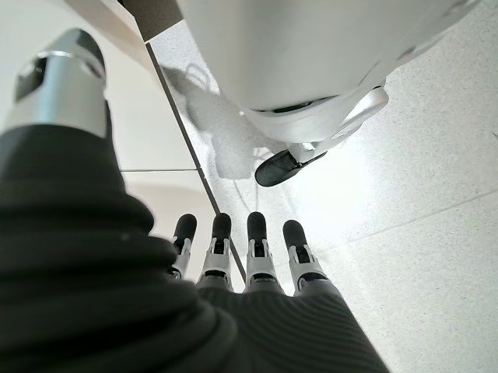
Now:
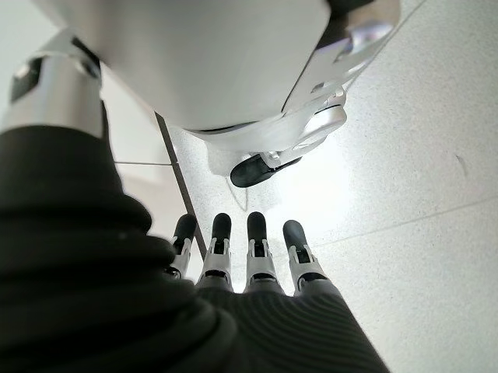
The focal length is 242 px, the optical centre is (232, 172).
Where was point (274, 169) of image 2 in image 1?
[300, 165]
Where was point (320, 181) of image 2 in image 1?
[350, 173]
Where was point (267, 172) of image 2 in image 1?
[293, 169]
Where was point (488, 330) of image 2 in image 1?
out of view
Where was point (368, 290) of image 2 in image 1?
[411, 282]
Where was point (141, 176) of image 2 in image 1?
[172, 183]
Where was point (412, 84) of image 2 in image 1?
[439, 63]
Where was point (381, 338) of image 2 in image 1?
[430, 331]
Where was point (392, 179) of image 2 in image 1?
[427, 165]
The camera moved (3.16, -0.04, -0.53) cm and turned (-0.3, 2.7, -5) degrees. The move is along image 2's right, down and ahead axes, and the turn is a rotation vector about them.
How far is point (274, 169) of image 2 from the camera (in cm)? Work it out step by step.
Same point in image 1: (300, 165)
Lens distortion: small
Without the rotation = (300, 165) rotated by (0.3, -2.7, 5) degrees = (288, 169)
Shift in x = 288 - 274 = 14 px
Pixels from centre = 288 - 232 = 56 px
Depth = (focal length * move right - pixels from centre * move ahead) / shift = (242 * 3.16 - 56 * (-0.53)) / 14 = (764.72 - (-29.68)) / 14 = 794.4 / 14 = 56.7 cm
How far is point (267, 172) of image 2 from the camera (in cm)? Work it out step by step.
Same point in image 1: (293, 169)
Lens distortion: small
Without the rotation = (293, 169) rotated by (0.3, -2.7, 5) degrees = (281, 173)
Shift in x = 281 - 267 = 14 px
Pixels from centre = 281 - 232 = 49 px
Depth = (focal length * move right - pixels from centre * move ahead) / shift = (242 * 3.16 - 49 * (-0.53)) / 14 = (764.72 - (-25.97)) / 14 = 790.69 / 14 = 56.5 cm
